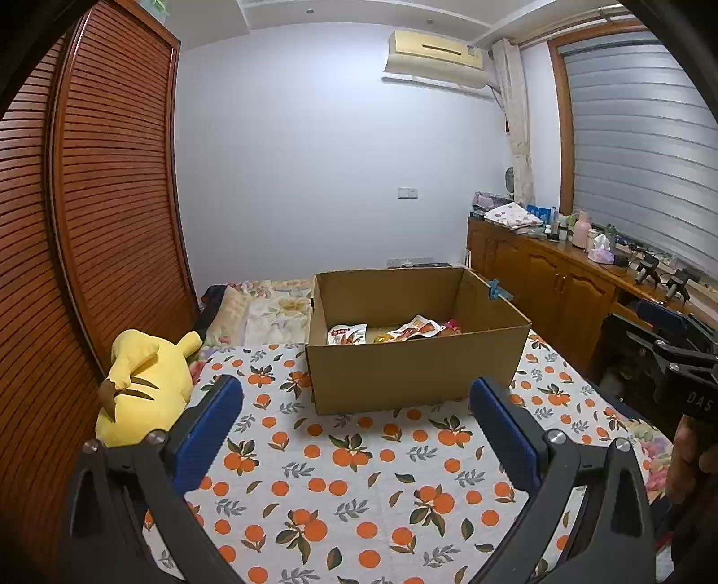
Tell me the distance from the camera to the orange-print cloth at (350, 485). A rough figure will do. Approximately 25 cm
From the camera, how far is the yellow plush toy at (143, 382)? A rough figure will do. Approximately 46 cm
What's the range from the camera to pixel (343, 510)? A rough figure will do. Approximately 22 cm
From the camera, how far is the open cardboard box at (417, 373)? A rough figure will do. Approximately 33 cm
